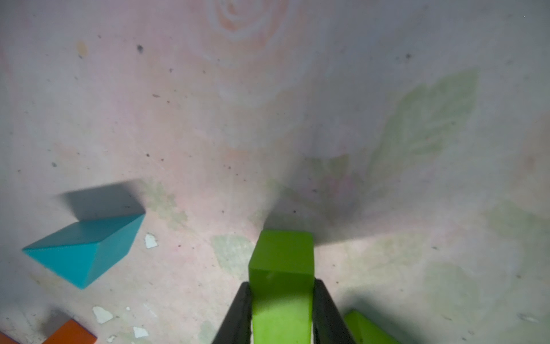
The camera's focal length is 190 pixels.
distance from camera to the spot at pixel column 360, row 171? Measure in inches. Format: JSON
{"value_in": 3.8}

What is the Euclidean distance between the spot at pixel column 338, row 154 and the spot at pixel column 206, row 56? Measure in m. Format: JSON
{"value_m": 0.077}

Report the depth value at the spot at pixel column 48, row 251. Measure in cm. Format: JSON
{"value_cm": 10.5}

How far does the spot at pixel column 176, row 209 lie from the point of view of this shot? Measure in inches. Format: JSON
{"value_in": 4.7}

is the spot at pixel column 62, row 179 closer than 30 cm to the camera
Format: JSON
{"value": true}

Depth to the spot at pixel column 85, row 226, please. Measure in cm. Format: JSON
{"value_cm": 12.1}

